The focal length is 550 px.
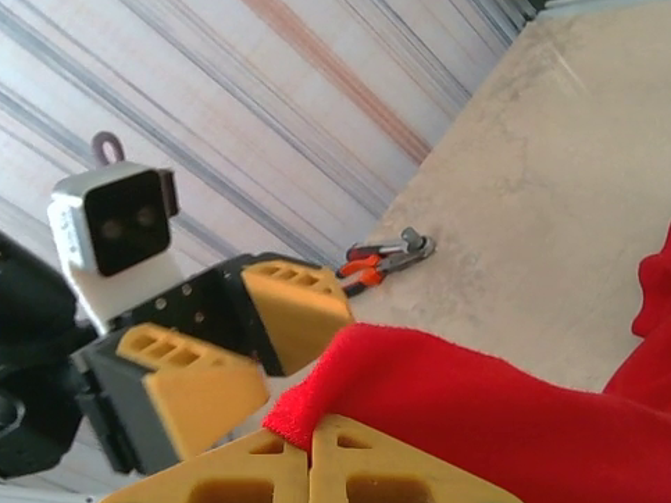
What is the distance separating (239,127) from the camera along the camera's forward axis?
739mm

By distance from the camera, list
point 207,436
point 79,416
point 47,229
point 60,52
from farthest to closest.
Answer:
point 47,229
point 60,52
point 79,416
point 207,436

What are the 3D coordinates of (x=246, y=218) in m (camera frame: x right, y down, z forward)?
(-0.127, -0.047, 0.776)

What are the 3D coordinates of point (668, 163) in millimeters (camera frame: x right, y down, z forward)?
(283, -75, 474)

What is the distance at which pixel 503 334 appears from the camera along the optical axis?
50.0 centimetres

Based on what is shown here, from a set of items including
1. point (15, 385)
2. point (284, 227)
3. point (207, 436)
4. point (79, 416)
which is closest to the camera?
point (207, 436)

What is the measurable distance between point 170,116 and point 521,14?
53.5 cm

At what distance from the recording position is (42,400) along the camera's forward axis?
1.001ft

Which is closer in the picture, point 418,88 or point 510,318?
point 510,318

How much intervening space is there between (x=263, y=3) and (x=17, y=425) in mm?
594

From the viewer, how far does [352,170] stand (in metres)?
0.816

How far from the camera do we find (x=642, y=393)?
34.5cm

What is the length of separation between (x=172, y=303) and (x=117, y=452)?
6.7 cm

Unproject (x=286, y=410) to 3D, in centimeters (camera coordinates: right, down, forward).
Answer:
(-0.8, 2.5, 8.5)

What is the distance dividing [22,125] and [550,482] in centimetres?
71.2

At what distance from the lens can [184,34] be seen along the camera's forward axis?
68.3cm

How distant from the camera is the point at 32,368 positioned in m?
0.291

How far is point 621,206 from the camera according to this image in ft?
1.589

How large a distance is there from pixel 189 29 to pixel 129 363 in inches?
23.50

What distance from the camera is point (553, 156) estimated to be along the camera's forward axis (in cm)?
58.6

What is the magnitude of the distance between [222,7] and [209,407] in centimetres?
63.2

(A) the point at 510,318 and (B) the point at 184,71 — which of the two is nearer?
(A) the point at 510,318

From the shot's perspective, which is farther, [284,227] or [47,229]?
[284,227]
